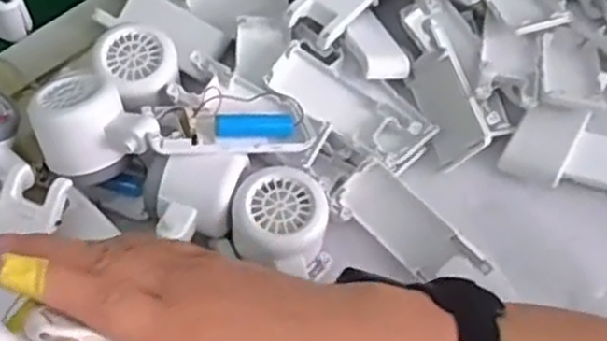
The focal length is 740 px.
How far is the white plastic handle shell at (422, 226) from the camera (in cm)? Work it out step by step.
Opposite edges: (358, 169), (486, 283)
Real size ≈ 11.3 cm
Size in pixels = √((486 - 358)² + (283 - 169)²) = 171 px
Depth = focal length · real size / size in pixels = 740 · 11.3 / 171 = 48.9 cm
